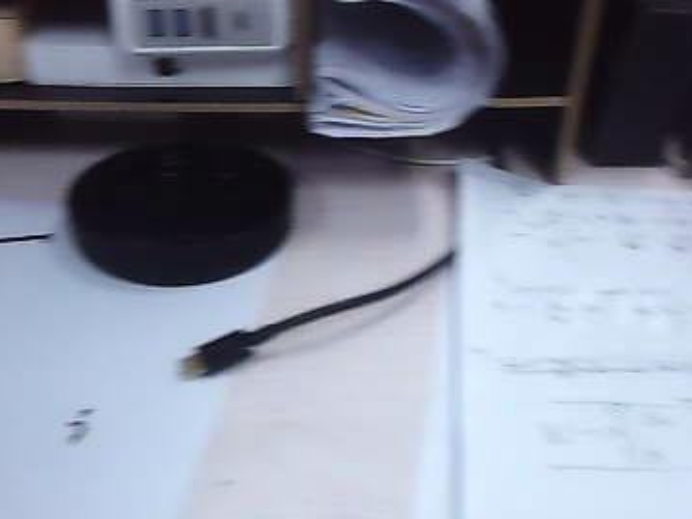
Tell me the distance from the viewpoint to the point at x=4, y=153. roughly 46.0 cm
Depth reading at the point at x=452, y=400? roughly 30.7 cm
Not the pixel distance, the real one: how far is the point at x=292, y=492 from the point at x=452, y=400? roughly 6.9 cm
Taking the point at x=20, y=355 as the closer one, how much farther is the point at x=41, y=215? roughly 8.4 cm
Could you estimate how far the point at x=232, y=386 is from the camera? roughly 31.1 cm
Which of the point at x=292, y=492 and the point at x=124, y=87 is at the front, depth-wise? the point at x=292, y=492
